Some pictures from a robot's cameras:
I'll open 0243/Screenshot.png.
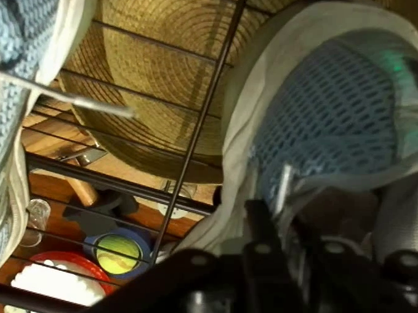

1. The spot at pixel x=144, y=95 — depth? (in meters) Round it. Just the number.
0.31
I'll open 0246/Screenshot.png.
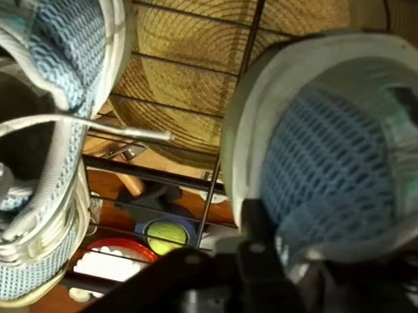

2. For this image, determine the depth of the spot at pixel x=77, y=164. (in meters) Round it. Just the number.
0.23
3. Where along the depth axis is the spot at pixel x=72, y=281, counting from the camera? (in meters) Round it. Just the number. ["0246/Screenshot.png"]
0.38
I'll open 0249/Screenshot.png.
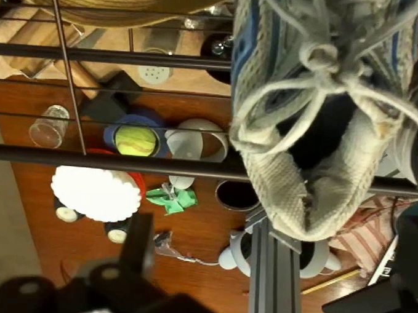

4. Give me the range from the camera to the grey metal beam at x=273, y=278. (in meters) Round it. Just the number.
0.71
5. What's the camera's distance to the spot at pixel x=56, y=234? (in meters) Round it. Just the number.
0.94
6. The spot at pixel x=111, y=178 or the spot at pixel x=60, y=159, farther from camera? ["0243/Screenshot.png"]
spot at pixel x=60, y=159
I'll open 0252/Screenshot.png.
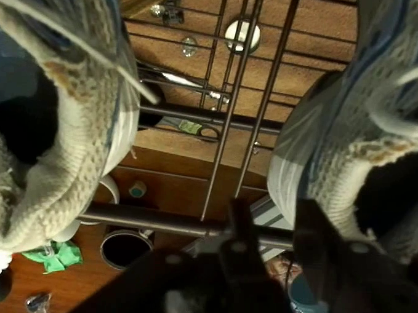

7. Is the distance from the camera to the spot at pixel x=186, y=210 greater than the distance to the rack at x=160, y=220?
yes
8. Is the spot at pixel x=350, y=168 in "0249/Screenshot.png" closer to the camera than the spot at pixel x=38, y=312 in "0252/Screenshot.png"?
yes
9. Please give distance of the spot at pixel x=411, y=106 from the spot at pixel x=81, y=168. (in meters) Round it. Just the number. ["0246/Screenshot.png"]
0.23
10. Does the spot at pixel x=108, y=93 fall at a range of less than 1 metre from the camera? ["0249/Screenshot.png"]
yes
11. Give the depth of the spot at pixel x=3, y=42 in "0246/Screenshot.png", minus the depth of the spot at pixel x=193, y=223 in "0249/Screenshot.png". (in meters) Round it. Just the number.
-0.70
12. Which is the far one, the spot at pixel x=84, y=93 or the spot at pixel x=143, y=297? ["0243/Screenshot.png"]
spot at pixel x=84, y=93
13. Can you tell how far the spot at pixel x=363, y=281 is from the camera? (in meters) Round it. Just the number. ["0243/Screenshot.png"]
0.10
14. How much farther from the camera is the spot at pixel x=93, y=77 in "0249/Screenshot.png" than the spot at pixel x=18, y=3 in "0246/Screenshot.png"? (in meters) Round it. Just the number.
0.49
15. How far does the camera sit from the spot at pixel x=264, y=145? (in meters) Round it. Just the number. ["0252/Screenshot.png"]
0.60
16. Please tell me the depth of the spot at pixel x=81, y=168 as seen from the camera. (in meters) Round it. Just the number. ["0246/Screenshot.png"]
0.31
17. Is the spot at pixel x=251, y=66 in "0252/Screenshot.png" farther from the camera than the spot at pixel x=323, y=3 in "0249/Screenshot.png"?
yes
